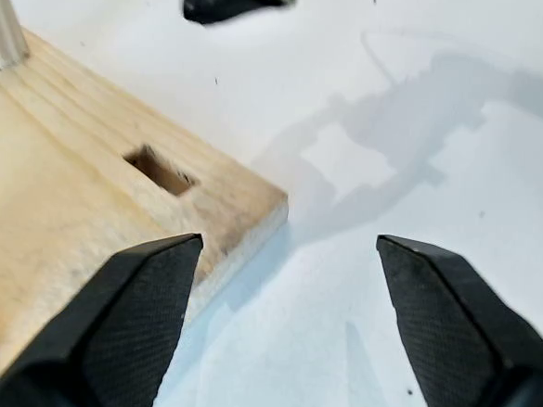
(1) For this image, determine the depth of point x=335, y=350. Use a full sentence.
Solution: Point x=335, y=350 has a depth from the camera of 11.7 centimetres.
(2) Estimate how far from the lens point x=344, y=183 is. Use a full sentence.
Solution: Along the camera's viewing axis, point x=344, y=183 is 16.5 centimetres out.
(3) From the viewpoint of this shot, is point x=20, y=172 under 8.3 centimetres away? True or false?
Solution: False.
(4) Could you estimate how far point x=122, y=222 is from the camera? Use a full sentence.
Solution: The photo places point x=122, y=222 at a depth of 13.1 centimetres.
(5) camera distance: point x=147, y=228 less than point x=355, y=144? True or false?
Solution: True.
